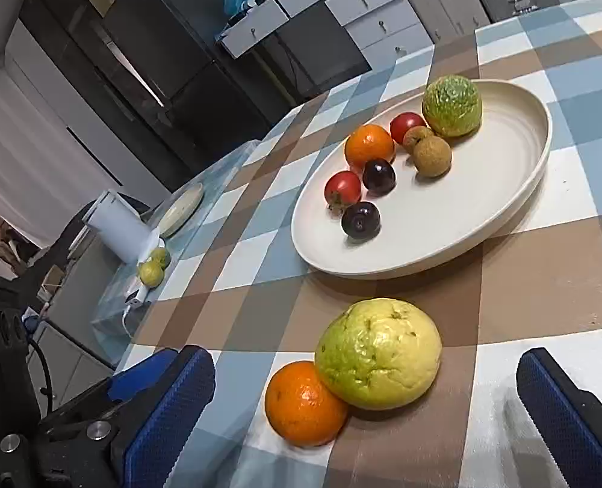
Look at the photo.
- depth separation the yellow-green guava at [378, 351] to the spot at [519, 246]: 3.3 centimeters.
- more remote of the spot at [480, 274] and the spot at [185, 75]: The spot at [185, 75].
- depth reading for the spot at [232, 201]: 50.2 centimeters.
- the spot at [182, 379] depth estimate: 9.6 centimeters.
